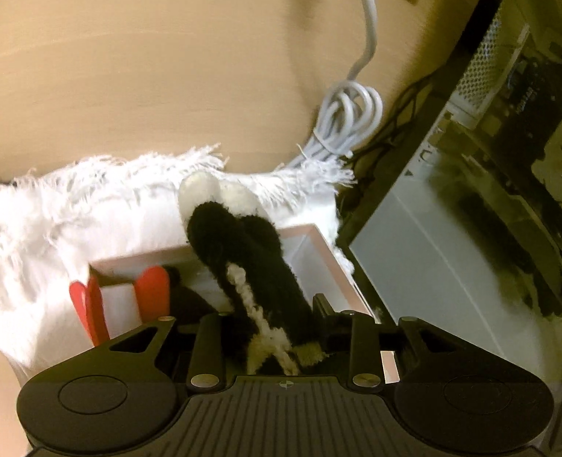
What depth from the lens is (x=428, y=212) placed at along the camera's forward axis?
0.251m

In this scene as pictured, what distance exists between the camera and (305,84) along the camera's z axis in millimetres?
224

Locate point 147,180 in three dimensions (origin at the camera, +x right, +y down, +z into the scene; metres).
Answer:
(-0.109, -0.040, 0.204)

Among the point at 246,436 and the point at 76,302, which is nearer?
the point at 246,436

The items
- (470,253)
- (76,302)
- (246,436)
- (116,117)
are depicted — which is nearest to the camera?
(246,436)

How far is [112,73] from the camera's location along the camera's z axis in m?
0.145

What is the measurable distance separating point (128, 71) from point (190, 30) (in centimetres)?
5.2

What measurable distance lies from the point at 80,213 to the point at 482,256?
354mm

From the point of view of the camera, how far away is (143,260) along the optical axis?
0.579 feet

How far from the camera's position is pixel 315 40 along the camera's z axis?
19.2 cm

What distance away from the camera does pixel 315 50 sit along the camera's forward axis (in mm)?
200

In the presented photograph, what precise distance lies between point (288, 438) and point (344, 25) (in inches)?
10.49

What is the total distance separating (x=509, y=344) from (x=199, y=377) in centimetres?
27.2

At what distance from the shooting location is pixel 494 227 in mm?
201

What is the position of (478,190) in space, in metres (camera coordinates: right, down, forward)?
(0.189, -0.038, 0.214)

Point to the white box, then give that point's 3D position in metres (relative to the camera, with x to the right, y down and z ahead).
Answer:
[321, 257], at (0.037, 0.026, 0.246)

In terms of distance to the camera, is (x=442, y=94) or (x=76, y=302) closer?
(x=76, y=302)

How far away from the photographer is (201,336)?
0.265 feet
